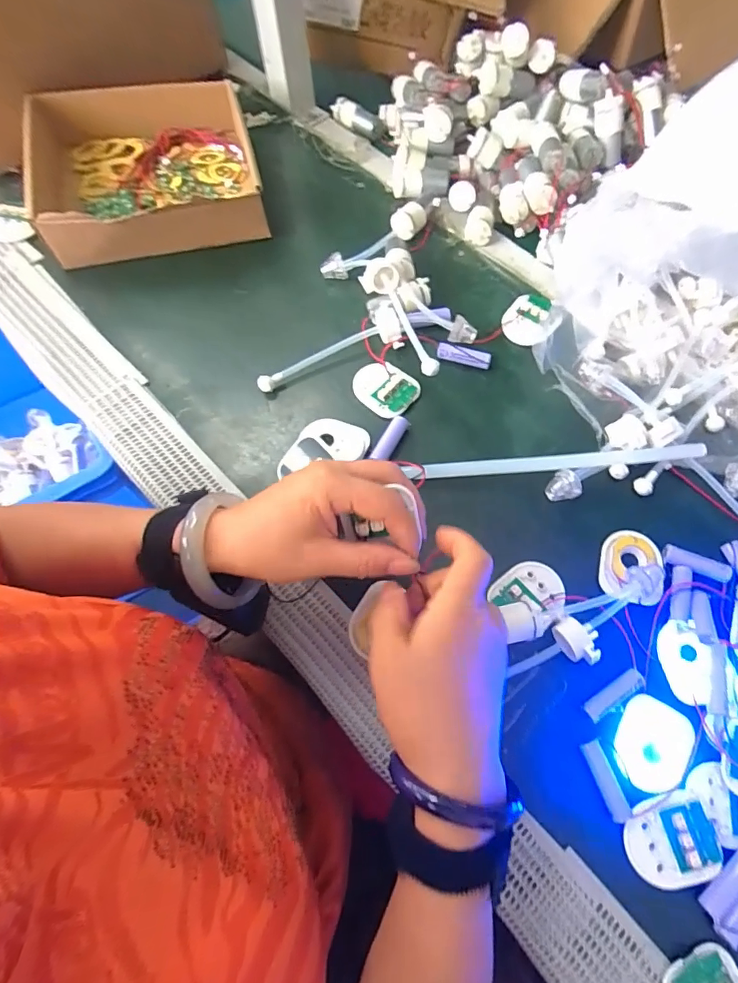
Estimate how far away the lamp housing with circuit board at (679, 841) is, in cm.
30.8
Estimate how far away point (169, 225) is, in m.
0.48
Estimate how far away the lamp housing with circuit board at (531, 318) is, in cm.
47.9
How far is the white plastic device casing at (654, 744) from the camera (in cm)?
33.4
